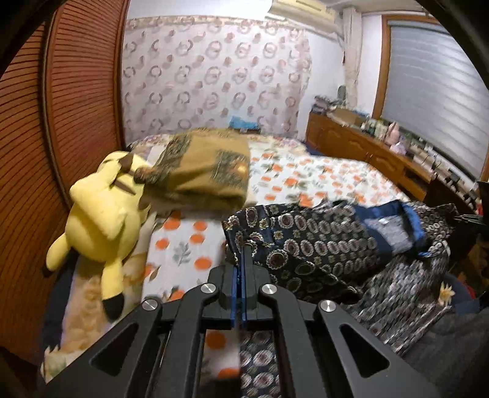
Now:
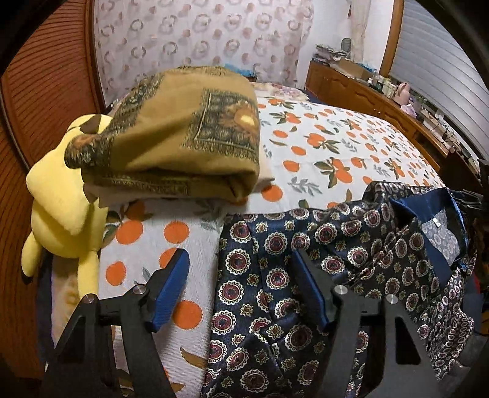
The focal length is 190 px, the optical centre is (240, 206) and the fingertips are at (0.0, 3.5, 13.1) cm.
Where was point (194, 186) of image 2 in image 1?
[211, 202]
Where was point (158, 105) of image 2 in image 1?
[192, 156]
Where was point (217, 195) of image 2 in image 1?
[223, 208]
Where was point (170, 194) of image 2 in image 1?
[197, 206]
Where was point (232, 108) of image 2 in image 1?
[233, 162]
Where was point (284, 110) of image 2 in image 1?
[271, 162]
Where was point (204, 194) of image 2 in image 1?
[216, 207]
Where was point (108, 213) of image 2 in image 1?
[156, 215]
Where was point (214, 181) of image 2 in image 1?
[222, 201]
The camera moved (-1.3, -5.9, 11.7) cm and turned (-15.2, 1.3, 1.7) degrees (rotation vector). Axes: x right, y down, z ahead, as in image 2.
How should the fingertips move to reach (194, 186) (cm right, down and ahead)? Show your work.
Same point in image 1: (211, 202)
Lens distortion: small
Corrected for the turn = (211, 202) rotated by (15.2, -1.3, -1.7) degrees = (204, 151)
Shift in y = 151 − 186 = -35 px
Pixels from centre = 151 − 206 = -55 px
Depth = (focal length × move down − pixels from centre × move ahead) ÷ shift = (190 × (-5.9) − (-55) × 11.7) ÷ (-35) = (-1121 − (-643.5)) ÷ (-35) = -477.5 ÷ (-35) = 13.6 cm
Right of the camera = (x − centre x) × depth ÷ focal length = (194 − 240) × 13.6 ÷ 190 = -3.3 cm
Down from the camera = (y − centre y) × depth ÷ focal length = (186 − 206) × 13.6 ÷ 190 = -1.4 cm
From the fingertips = (right, down, depth) − fingertips = (-3.3, -1.4, 13.6) − (0.0, 3.5, 13.1) = (-3.3, -4.9, 0.5) cm
Would the fingertips close on that exact spot? no
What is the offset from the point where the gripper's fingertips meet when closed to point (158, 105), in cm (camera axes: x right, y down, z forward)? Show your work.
Same point in image 1: (192, 156)
Lens distortion: too large to triangulate
Estimated depth ≈ 14.4 cm
Right of the camera ≈ -7.5 cm
Down from the camera ≈ -9.3 cm
From the fingertips = (right, down, depth) − fingertips = (-7.5, -9.3, 14.4) − (0.0, 3.5, 13.1) = (-7.5, -12.8, 1.3) cm
Would the fingertips close on that exact spot? no
